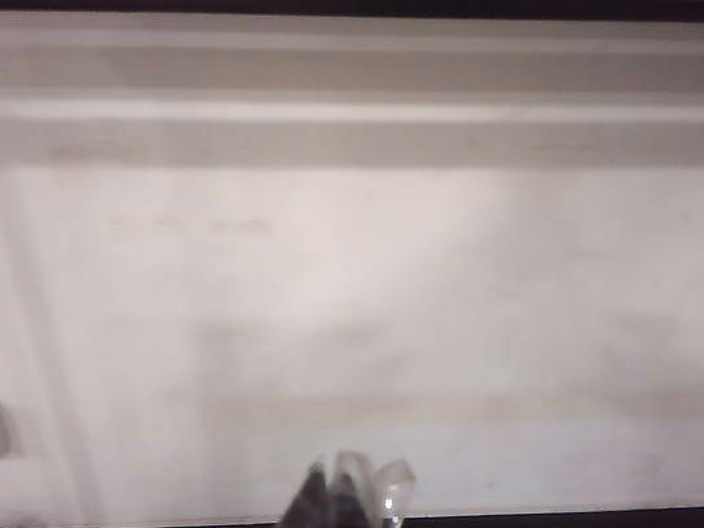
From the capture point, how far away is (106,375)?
0.45m

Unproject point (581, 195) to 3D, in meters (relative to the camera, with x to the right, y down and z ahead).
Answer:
(0.151, -0.045, 0.384)

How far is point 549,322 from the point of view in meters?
0.43

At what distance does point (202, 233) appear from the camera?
393 millimetres

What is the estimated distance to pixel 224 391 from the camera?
17.96 inches

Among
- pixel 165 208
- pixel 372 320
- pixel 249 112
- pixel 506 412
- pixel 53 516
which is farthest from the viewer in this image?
pixel 53 516

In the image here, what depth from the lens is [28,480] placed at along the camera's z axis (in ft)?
1.63

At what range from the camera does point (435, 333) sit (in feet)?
1.42

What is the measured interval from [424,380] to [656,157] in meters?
0.23

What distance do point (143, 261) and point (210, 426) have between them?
0.487ft

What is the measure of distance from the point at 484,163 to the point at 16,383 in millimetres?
367

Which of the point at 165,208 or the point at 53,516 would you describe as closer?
the point at 165,208

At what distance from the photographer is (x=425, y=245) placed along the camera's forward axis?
15.69 inches

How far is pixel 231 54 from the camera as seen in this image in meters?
0.34

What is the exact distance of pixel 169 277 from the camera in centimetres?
40.8

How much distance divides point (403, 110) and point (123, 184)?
0.583 ft

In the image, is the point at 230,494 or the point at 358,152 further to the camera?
the point at 230,494

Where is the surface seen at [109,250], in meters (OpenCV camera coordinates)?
(-0.158, -0.009, 0.399)

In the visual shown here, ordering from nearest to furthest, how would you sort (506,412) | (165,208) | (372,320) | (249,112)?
(249,112) < (165,208) < (372,320) < (506,412)

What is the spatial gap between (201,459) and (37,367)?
0.463 ft

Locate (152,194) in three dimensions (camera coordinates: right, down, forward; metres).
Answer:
(-0.124, -0.044, 0.379)

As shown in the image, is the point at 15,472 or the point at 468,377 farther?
the point at 15,472

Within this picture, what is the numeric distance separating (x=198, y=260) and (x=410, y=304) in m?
0.15
